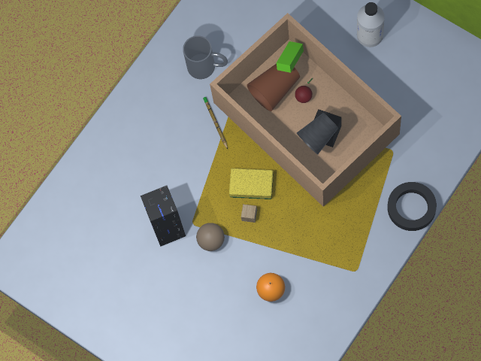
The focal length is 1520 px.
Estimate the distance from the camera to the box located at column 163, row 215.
11.3 feet

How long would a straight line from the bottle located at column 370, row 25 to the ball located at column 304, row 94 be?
0.8 feet

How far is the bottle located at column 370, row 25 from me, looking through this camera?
12.0 feet

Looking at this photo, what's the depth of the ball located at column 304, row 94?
12.1 feet

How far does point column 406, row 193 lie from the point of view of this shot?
11.9 feet

